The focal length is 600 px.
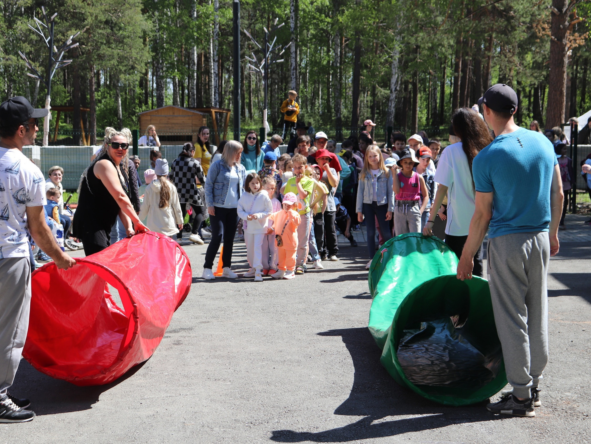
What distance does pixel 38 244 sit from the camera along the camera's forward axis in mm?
4115

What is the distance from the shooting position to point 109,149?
5.91 meters

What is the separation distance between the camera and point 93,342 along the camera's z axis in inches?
203

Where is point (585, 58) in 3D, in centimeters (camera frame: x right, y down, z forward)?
(1870, -1053, 3925)

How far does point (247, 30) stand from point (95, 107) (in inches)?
587

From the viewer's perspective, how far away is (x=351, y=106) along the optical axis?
2483 inches

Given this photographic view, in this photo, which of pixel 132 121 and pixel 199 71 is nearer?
pixel 199 71

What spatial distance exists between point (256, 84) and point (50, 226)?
56.6 m

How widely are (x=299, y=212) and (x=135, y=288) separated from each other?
4.52 metres

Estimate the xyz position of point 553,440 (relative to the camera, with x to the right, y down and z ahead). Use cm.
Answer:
(159, 134, 375)

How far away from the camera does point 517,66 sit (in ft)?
111

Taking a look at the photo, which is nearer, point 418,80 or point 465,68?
point 465,68

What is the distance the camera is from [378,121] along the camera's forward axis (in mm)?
51932

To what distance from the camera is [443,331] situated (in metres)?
5.46

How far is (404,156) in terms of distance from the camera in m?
8.43

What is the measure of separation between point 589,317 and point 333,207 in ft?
14.4

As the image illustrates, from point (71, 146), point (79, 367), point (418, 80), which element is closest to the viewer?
point (79, 367)

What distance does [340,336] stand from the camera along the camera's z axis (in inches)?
233

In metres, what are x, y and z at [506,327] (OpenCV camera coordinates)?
(1.41, 0.70, 4.06)

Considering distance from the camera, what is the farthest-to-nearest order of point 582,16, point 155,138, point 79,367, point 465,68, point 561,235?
point 465,68, point 582,16, point 155,138, point 561,235, point 79,367

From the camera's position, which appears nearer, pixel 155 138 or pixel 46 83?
pixel 155 138

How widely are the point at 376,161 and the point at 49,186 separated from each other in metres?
5.85

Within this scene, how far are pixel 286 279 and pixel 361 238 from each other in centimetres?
389
